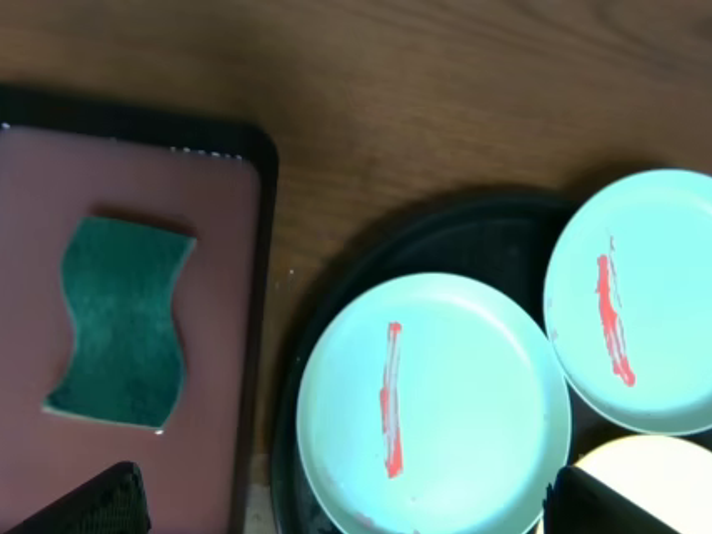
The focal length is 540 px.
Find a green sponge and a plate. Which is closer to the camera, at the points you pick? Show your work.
Green sponge: at (119, 389), depth: about 29.9 cm
Plate: at (434, 411), depth: about 36.3 cm
Compare the depths: 29.9 < 36.3
Closer: green sponge
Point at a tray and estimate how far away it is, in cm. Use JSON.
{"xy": [486, 239], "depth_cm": 39.0}
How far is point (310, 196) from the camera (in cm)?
37.3
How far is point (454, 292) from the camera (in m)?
0.365
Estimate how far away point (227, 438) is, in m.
0.335
